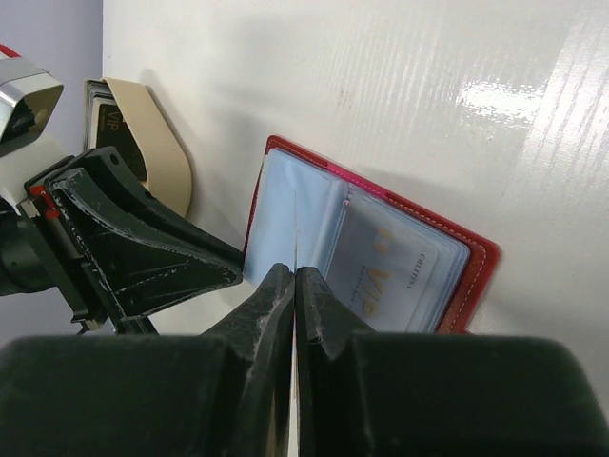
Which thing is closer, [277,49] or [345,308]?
[345,308]

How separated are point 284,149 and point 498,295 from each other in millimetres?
150

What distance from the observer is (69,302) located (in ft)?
0.74

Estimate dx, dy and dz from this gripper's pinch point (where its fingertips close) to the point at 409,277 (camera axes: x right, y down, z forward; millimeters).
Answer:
(51, 5, 19)

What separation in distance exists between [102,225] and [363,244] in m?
0.15

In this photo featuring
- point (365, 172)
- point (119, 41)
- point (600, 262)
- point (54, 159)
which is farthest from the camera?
point (119, 41)

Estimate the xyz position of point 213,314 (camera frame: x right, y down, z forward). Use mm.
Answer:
(-80, 80, 336)

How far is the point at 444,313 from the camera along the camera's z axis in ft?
0.53

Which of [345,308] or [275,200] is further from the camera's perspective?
[275,200]

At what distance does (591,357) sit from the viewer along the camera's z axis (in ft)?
0.42

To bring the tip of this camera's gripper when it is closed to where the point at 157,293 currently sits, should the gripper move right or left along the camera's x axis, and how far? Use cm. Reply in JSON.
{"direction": "left", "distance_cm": 9.4}

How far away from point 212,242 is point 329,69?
0.14 m

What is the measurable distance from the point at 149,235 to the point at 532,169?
20.4 cm

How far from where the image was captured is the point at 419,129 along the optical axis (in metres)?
0.17

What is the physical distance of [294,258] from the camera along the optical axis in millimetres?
228

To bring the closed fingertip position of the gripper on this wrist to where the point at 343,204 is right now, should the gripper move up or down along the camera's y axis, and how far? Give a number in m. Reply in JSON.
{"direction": "up", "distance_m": 0.030}

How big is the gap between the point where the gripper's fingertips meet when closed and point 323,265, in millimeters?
63

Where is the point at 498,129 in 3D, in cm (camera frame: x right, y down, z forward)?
(7.6, -3.8, 14.4)

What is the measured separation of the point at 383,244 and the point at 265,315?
101 mm

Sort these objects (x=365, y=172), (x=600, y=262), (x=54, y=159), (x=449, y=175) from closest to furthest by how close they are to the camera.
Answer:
(x=600, y=262) → (x=449, y=175) → (x=365, y=172) → (x=54, y=159)

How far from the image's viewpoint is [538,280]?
0.453 feet

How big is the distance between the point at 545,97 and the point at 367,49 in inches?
3.48

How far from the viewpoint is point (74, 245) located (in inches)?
8.46

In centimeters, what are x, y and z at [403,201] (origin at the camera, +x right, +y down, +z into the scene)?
(4.8, -1.2, 17.7)

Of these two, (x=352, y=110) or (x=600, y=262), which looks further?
(x=352, y=110)

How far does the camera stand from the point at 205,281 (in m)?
0.25

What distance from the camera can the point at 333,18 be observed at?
202 mm
